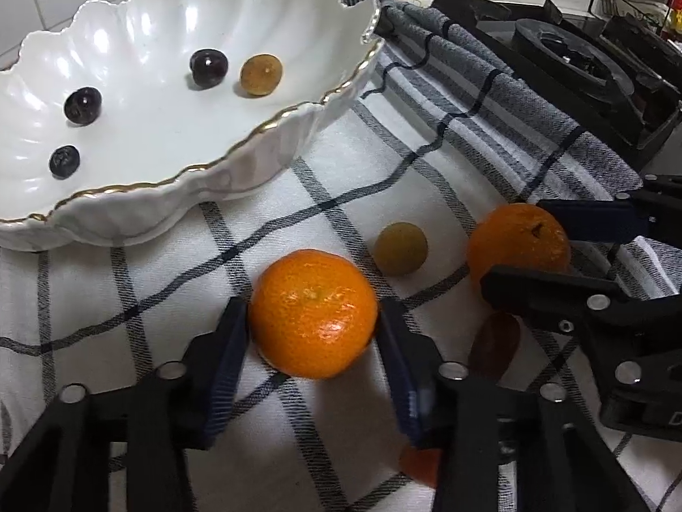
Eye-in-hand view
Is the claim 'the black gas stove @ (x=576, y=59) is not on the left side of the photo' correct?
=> yes
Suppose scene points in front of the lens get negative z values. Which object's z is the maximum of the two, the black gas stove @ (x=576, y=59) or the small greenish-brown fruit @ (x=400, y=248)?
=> the small greenish-brown fruit
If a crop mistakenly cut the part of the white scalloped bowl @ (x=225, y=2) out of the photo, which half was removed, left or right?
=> left
